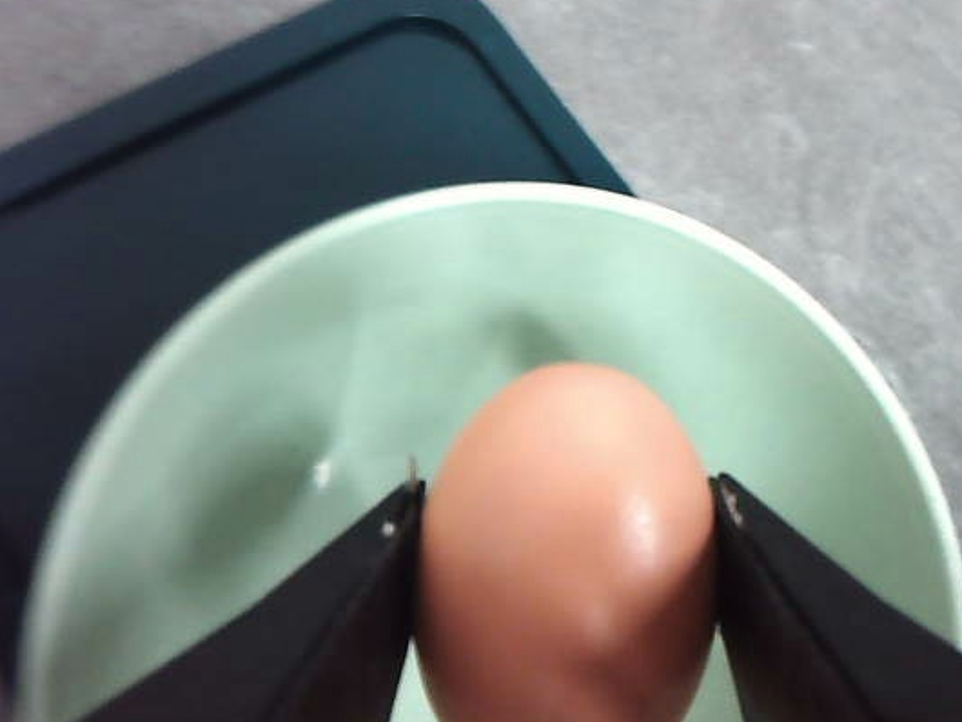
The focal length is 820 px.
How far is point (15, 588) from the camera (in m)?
0.164
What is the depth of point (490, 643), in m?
0.103
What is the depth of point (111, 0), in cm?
21.4
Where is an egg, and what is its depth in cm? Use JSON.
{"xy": [569, 574], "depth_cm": 10.1}
